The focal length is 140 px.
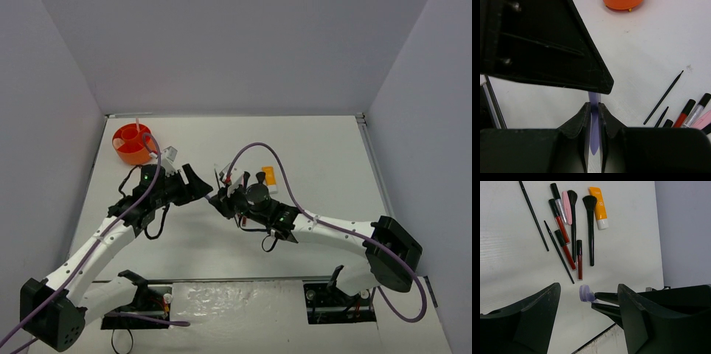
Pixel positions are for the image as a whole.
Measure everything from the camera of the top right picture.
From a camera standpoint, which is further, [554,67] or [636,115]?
[636,115]

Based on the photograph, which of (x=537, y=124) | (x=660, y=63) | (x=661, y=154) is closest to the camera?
(x=661, y=154)

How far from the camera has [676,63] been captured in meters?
0.347

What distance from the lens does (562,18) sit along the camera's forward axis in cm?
8.7

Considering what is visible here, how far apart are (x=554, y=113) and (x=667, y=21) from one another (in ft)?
1.337

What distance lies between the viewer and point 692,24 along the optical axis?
394 mm

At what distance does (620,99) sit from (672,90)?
0.118 meters

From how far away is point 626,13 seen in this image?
1.487ft

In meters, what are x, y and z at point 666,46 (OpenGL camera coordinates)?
(0.191, 0.104, -0.373)

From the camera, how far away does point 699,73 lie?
326 millimetres

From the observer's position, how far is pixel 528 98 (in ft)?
1.206

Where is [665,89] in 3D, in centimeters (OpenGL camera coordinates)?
(16.3, -0.7, -32.2)

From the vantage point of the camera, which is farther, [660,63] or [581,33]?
[660,63]

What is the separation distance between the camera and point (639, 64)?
1.186 ft

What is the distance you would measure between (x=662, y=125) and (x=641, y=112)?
0.048 metres

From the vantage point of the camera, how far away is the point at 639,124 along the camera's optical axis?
11.65 inches

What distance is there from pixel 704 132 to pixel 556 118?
11.99 inches
